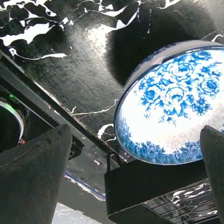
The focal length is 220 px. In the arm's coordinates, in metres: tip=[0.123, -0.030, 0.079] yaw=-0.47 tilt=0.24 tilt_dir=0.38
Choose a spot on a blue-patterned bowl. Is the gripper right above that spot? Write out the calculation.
Blue-patterned bowl: pixel (192, 102)
Going straight down, the gripper lands at: (123, 76)
Error right in the picture ≈ 0.064 m
Error up in the picture ≈ -0.027 m
Picture right, in the arm's axes = (cos(yaw), sin(yaw)) = (cos(-0.47), sin(-0.47)) = (0.892, -0.453)
Picture up, in the arm's axes = (-sin(yaw), cos(yaw)) = (0.453, 0.892)
Move = error right × picture right + error up × picture up = 0.064 × (0.892, -0.453) + (-0.027) × (0.453, 0.892) = (0.045, -0.053) m
Target = tip + move = (0.123, -0.030) + (0.045, -0.053) = (0.168, -0.083) m
Distance to move = √(0.045² + (-0.053)²) = 0.070 m
Lined up (within 0.02 m)? 0.070 ≥ 0.02, so no
